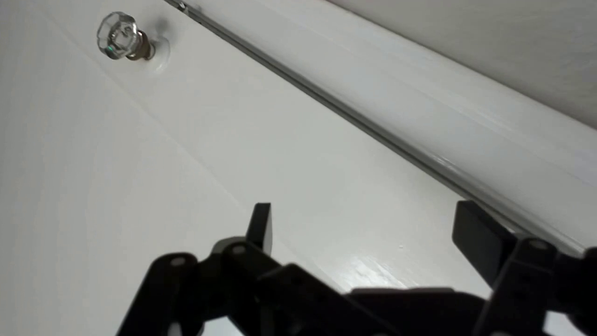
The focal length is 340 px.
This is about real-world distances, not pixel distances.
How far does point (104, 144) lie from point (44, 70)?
0.20 metres

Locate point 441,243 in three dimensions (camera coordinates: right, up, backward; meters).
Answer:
(0.120, -0.063, -0.292)

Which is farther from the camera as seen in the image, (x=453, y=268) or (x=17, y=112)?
(x=17, y=112)

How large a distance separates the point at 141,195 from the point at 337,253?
0.26 m

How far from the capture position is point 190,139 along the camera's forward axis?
0.41m

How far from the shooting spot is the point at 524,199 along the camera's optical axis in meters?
0.27

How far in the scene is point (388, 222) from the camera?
1.017 feet

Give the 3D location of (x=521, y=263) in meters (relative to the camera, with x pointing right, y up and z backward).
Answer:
(0.064, -0.027, -0.098)

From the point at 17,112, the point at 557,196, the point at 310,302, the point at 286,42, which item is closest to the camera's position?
the point at 310,302

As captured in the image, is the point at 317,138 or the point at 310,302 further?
the point at 317,138

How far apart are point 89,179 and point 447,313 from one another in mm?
505

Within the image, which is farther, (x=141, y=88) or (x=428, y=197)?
(x=141, y=88)

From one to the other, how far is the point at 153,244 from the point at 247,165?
160 millimetres

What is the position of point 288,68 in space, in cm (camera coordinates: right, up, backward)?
(-1.3, 10.9, -36.7)

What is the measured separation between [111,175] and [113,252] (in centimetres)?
10.0

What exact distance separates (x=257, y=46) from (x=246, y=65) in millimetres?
23

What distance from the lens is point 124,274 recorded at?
0.43 m

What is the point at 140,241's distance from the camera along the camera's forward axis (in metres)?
0.42

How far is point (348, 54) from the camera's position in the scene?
34.4cm

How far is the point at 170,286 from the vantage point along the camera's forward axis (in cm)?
9.5

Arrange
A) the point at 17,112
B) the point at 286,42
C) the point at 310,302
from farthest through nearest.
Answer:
the point at 17,112 > the point at 286,42 > the point at 310,302

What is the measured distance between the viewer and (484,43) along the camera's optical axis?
31.5 cm

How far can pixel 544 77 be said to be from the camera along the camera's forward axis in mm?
296
